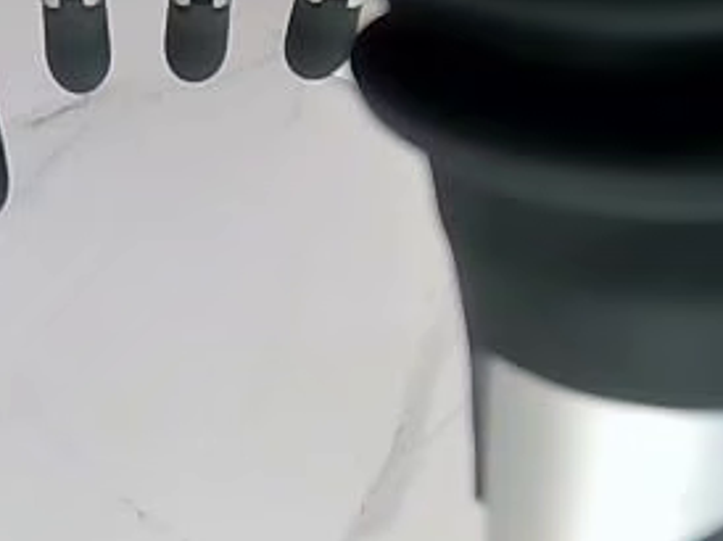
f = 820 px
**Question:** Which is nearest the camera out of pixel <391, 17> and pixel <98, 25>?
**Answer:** pixel <391, 17>

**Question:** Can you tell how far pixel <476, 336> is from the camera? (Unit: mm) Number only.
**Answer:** 77

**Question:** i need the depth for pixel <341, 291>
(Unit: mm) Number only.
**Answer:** 863

